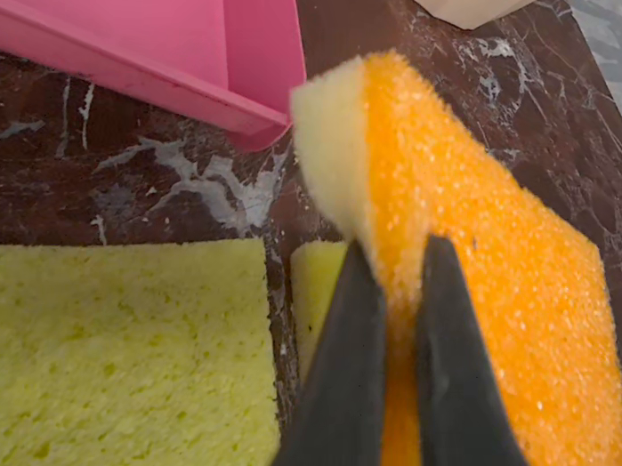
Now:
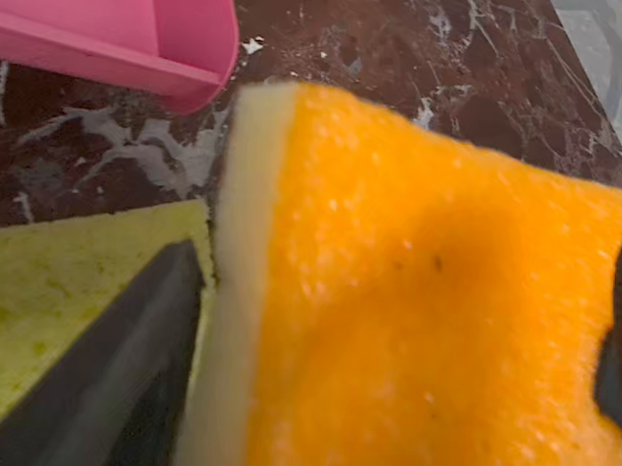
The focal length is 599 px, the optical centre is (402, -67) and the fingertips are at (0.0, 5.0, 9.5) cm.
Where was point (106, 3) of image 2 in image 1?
[185, 39]
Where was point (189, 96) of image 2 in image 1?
[255, 135]
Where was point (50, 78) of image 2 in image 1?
[130, 108]
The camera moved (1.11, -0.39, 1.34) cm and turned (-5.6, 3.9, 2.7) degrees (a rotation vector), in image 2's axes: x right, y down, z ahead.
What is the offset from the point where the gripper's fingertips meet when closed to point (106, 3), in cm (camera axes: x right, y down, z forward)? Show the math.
Match in image 1: (185, 39)
Lens distortion: small
With the camera's turn undone = (185, 39) rotated by (5.6, -3.9, -2.7) degrees = (145, -7)
Shift in x = 145 - 106 = 39 px
Pixels from centre = 145 - 402 = -257 px
Depth = (focal length * move right - pixels from centre * move ahead) / shift = (599 * 1.11 - (-257) * 1.34) / 39 = (664.89 - (-344.38)) / 39 = 1009.27 / 39 = 25.9 cm
Right of the camera ≈ -12.8 cm
Down from the camera ≈ 2.8 cm
From the fingertips = (right, down, depth) - fingertips = (-12.8, 2.8, 25.9) - (0.0, 5.0, 9.5) = (-12.8, -2.2, 16.4) cm
Is that point where the fingertips would close? no
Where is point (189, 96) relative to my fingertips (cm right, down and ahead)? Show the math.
Match in image 1: (255, 135)
Lens distortion: small
With the camera's turn undone = (255, 135) rotated by (5.6, -3.9, -2.7) degrees = (224, 82)
Shift in x = 224 - 189 = 35 px
Pixels from centre = 224 - 402 = -178 px
Depth = (focal length * move right - pixels from centre * move ahead) / shift = (599 * 1.11 - (-178) * 1.34) / 35 = (664.89 - (-238.52)) / 35 = 903.41 / 35 = 25.8 cm
Right of the camera ≈ -9.1 cm
Down from the camera ≈ 6.6 cm
From the fingertips = (right, down, depth) - fingertips = (-9.1, 6.6, 25.8) - (0.0, 5.0, 9.5) = (-9.1, 1.6, 16.3) cm
Is that point where the fingertips would close? no
